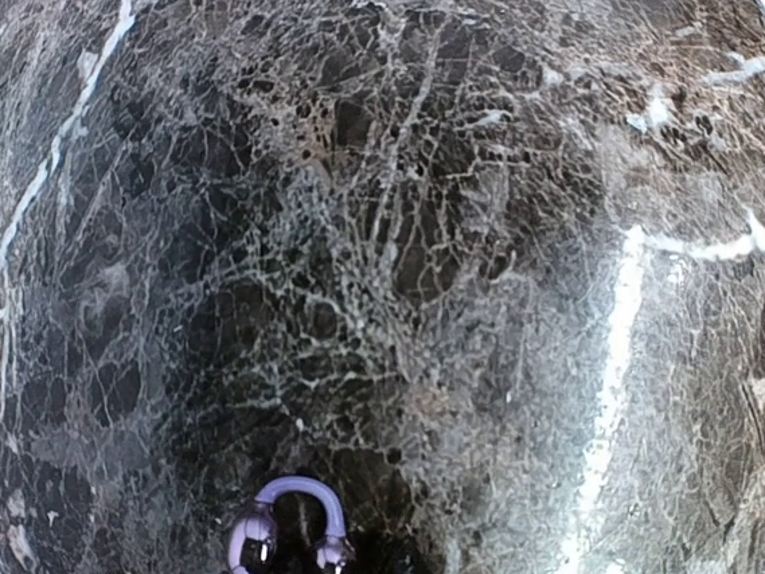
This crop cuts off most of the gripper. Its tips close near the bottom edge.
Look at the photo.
the earbud at pixel (x=250, y=549) sideways correction (inches): left 1
